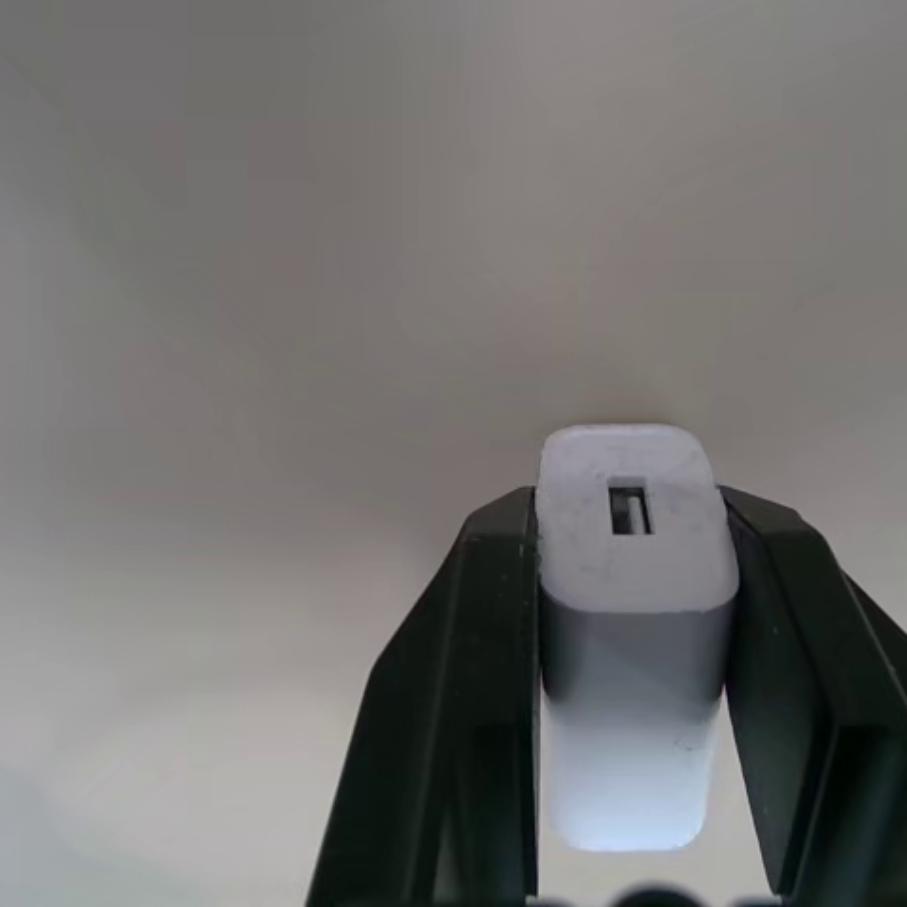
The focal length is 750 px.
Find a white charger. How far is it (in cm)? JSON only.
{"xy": [639, 567], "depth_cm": 7.8}
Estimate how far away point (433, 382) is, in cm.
10.6
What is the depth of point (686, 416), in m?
0.108
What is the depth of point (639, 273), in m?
0.097
